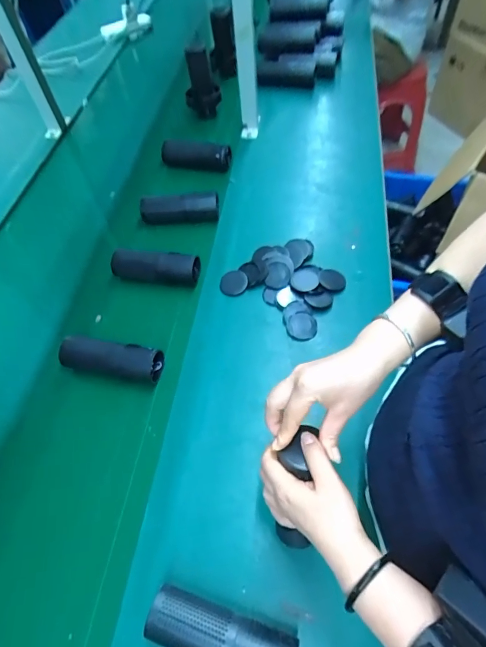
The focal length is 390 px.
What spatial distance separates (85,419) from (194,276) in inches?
12.47

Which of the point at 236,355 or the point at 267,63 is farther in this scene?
the point at 267,63

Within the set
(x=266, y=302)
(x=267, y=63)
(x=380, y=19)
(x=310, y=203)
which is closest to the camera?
(x=266, y=302)

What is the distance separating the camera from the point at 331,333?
2.185ft

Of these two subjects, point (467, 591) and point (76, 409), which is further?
point (76, 409)

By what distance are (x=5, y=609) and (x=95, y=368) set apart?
33.5cm

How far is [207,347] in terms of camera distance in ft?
2.187

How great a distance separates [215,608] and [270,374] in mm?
316

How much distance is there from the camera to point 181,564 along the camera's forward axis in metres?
0.486

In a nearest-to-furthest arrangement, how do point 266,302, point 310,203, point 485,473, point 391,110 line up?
1. point 485,473
2. point 266,302
3. point 310,203
4. point 391,110

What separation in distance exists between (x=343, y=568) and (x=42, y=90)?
1.173 meters

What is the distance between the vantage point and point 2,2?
0.838 meters

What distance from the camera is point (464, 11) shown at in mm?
2142

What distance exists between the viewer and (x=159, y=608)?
431mm

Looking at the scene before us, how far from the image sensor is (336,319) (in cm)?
68.1

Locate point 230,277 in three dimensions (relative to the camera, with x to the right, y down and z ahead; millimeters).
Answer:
(-23, -86, 738)

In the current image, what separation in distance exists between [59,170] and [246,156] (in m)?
0.668

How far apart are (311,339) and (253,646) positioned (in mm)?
413

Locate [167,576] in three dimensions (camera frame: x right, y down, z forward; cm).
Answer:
(-9.1, 30.8, 47.9)

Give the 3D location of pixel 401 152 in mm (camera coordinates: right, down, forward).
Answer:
(814, -877, 2013)

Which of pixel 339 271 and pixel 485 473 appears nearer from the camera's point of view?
pixel 485 473

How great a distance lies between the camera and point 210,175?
0.954 meters

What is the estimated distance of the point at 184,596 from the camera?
44.8 cm
